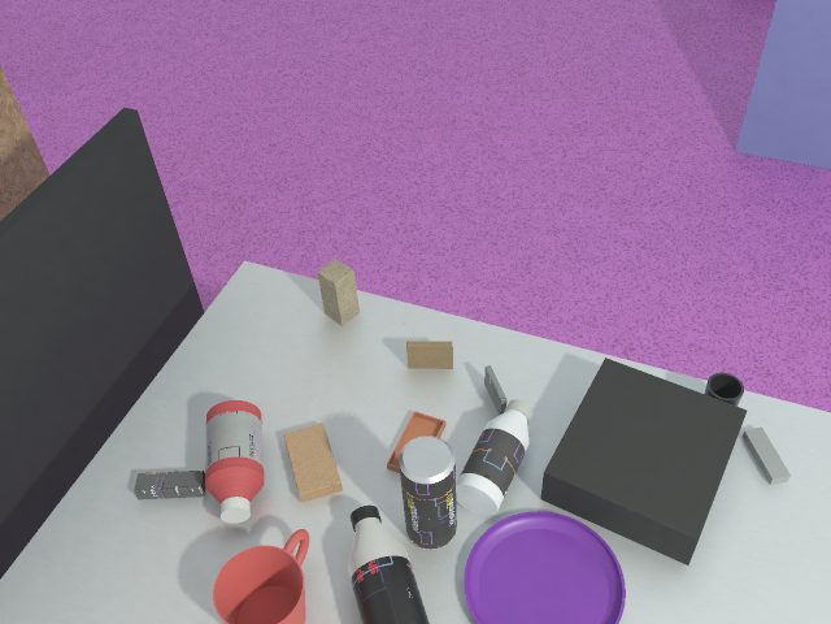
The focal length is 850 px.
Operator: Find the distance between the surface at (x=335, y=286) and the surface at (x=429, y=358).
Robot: approximately 0.14 meters
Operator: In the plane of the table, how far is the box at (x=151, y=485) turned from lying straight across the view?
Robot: approximately 1°
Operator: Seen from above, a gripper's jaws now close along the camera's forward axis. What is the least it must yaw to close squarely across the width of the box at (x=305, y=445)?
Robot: approximately 73°
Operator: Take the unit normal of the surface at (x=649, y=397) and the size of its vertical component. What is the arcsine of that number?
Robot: approximately 90°
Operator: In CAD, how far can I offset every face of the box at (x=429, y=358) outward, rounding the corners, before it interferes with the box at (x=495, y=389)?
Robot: approximately 0.04 meters
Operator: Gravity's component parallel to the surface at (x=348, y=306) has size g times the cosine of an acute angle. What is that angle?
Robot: approximately 0°
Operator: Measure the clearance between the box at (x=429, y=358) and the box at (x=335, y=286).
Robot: approximately 0.11 meters
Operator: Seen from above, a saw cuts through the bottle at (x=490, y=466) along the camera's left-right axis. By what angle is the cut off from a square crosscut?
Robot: approximately 29°
